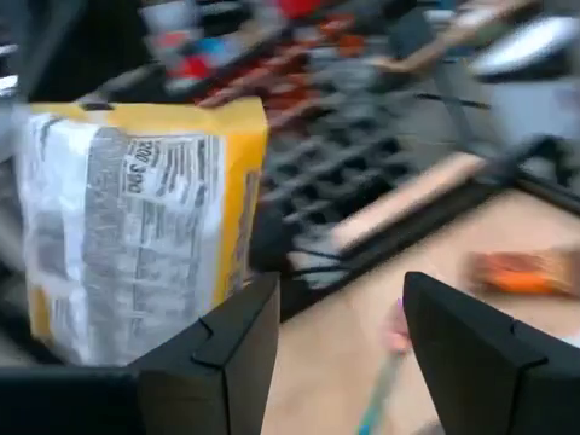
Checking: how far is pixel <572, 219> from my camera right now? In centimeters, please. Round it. 45 centimeters
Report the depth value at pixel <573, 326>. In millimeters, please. 348 millimeters
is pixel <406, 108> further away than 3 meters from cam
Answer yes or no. Yes
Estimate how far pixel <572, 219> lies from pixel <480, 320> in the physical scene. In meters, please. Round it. 0.48 meters
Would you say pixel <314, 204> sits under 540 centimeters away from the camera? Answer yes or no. Yes
